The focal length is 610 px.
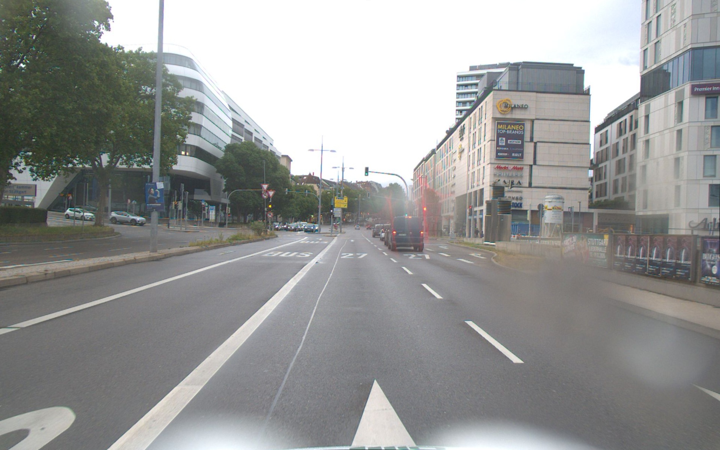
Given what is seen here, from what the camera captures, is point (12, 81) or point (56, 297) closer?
point (56, 297)

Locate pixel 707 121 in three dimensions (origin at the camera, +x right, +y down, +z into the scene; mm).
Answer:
(35437, -9915, 62859)

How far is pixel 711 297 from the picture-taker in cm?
1145

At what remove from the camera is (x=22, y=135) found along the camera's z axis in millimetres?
33027

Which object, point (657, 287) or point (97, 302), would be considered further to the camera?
point (657, 287)

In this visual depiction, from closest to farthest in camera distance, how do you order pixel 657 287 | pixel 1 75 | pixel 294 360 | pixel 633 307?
pixel 294 360 → pixel 633 307 → pixel 657 287 → pixel 1 75

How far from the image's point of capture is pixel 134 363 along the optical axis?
6834 millimetres

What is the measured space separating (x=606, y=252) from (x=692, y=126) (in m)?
55.8

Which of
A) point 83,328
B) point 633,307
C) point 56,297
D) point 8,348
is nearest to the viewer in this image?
point 8,348

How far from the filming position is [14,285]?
45.7 feet

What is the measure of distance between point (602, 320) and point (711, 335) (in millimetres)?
1881

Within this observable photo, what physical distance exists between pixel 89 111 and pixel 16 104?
10.1 m

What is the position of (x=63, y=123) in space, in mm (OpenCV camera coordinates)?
(-17869, -5510, 35765)

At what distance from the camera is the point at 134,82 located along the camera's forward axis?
53.3 metres

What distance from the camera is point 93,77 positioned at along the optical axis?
3412 centimetres

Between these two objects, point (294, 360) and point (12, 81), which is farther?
point (12, 81)

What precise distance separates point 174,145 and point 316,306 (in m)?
53.2

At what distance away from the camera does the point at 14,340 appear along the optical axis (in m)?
8.04

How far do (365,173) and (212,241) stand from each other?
115 feet

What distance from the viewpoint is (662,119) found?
6937cm

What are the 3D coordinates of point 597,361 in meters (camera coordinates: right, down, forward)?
(2.75, 1.58, 7.19)

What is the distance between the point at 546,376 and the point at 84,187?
44.8 metres

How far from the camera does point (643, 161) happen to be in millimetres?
74010
